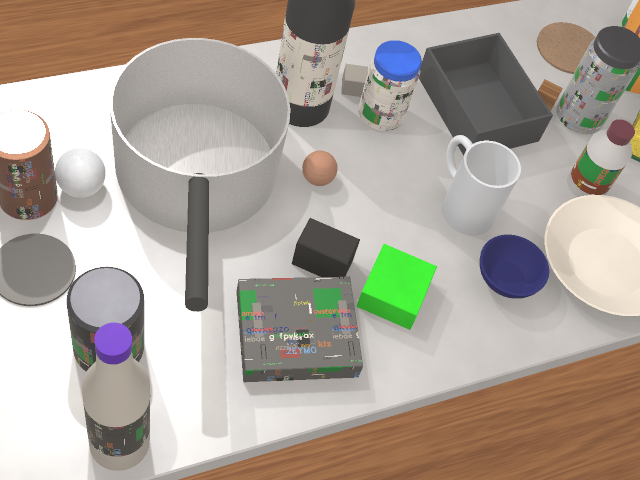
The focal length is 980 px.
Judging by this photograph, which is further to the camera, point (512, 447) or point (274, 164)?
point (512, 447)

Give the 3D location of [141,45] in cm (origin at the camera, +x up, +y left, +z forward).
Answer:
(45.0, 41.3, 227.1)

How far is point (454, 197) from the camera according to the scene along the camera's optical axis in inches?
45.76

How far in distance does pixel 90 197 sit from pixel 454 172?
1.439 feet

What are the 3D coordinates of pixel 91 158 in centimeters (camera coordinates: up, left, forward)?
(9.2, 25.8, 110.6)

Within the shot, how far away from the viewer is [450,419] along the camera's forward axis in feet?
6.164

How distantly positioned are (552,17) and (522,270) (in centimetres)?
45.0

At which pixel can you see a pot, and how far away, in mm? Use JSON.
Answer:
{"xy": [198, 131], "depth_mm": 1212}

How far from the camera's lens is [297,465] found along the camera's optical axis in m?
1.784

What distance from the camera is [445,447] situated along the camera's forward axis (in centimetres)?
184.6

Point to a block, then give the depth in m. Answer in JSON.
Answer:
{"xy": [324, 250], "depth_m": 1.092}

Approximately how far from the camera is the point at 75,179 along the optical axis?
109.7 centimetres

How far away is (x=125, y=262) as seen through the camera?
1102 millimetres

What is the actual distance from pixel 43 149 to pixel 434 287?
46.4 centimetres

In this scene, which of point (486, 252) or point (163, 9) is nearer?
point (486, 252)

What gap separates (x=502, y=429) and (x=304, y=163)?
918 millimetres

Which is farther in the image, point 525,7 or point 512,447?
point 512,447

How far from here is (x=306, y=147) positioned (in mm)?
1229

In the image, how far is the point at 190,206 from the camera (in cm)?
101.3
